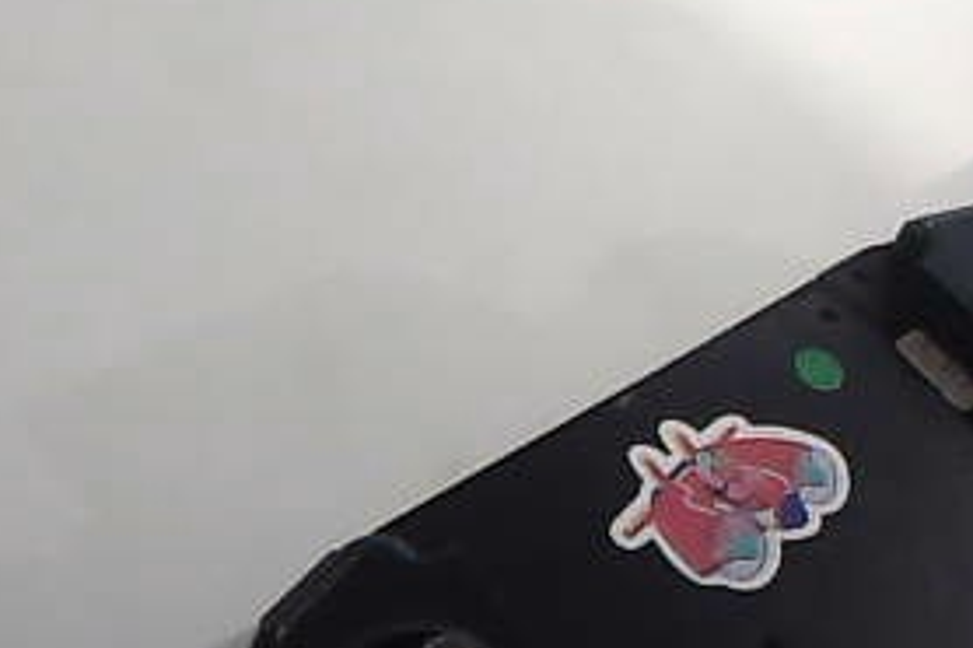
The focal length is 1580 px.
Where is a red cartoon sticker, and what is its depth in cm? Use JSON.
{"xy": [729, 492], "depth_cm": 29.6}
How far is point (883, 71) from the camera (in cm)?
44.7
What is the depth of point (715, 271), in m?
0.377
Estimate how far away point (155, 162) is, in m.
0.348
